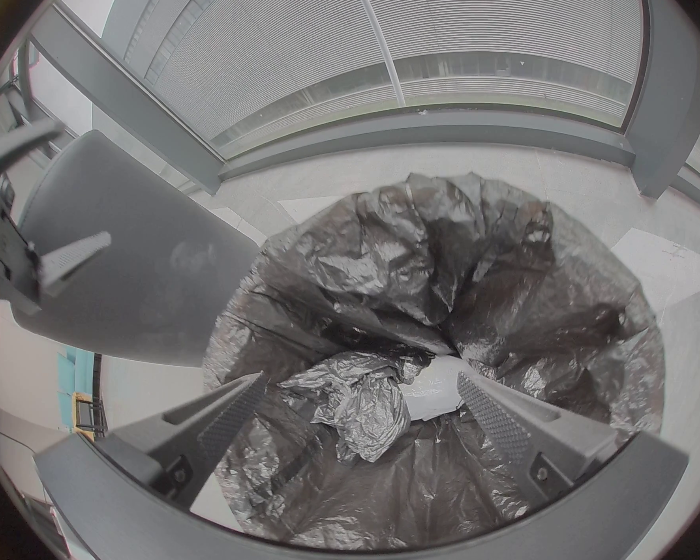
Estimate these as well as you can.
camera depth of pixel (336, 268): 3.8in
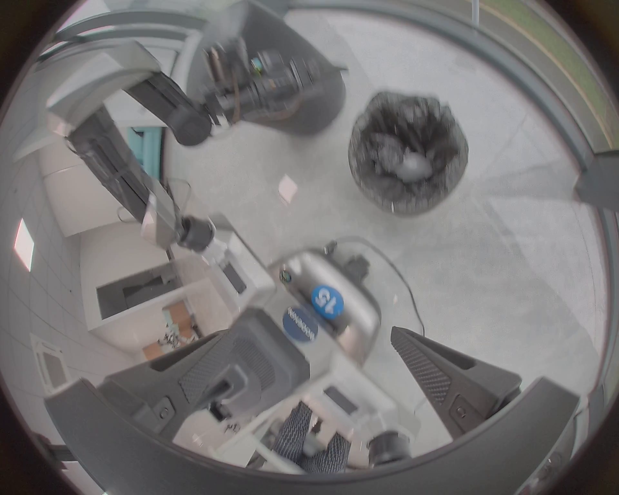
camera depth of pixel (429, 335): 20.5in
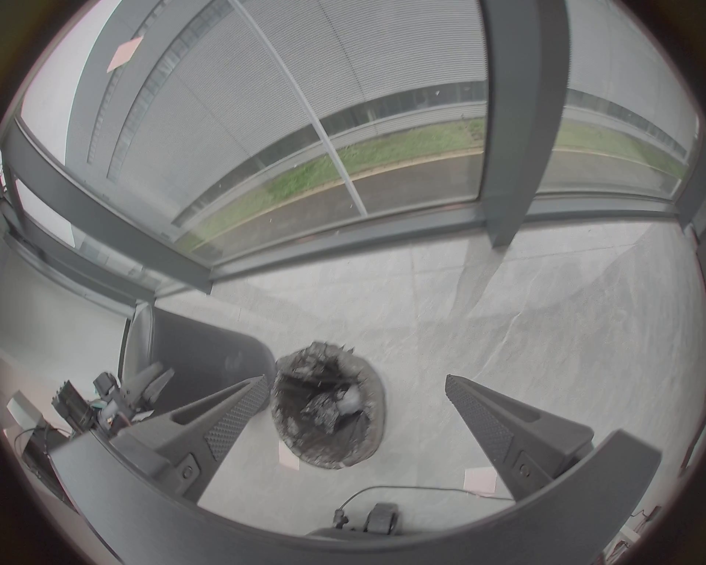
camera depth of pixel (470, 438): 14.1in
